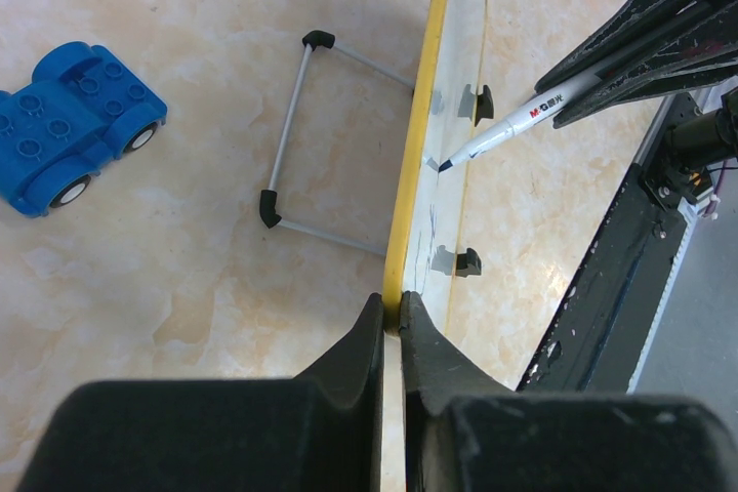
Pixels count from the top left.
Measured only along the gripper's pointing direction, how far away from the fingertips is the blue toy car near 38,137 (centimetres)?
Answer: Approximately 9.6 centimetres.
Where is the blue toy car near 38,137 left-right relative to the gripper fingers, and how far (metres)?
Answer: It's 0.174 metres to the left.
